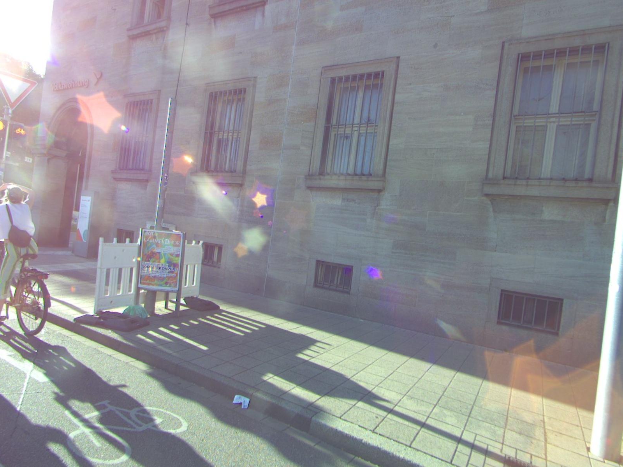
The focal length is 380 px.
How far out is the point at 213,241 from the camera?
915 cm

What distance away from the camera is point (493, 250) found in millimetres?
6232

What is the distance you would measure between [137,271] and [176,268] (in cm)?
57

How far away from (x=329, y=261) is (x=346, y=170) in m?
1.85

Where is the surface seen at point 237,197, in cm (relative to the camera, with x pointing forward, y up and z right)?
(887, 79, -171)

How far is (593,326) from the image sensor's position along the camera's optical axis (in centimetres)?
553

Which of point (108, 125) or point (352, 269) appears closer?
point (352, 269)

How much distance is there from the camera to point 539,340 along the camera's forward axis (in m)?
5.79

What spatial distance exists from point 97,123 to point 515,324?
40.8 ft

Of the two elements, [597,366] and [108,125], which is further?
[108,125]

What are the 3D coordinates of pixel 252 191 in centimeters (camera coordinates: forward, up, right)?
(868, 92, -133)

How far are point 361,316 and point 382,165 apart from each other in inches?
108

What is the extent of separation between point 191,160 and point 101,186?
3.90 meters

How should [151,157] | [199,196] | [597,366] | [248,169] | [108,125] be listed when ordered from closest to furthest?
1. [597,366]
2. [248,169]
3. [199,196]
4. [151,157]
5. [108,125]

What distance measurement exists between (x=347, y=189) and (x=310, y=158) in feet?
3.72

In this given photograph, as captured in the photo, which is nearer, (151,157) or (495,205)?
(495,205)

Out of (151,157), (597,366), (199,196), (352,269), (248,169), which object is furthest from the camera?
(151,157)

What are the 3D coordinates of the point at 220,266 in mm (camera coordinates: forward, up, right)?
(9085, -761, -2181)

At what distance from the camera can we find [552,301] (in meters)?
5.85

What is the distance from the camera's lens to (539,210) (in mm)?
5969

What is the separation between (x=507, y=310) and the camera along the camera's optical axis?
620 cm

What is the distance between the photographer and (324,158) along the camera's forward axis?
26.3 ft

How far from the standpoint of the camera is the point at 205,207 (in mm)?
9389
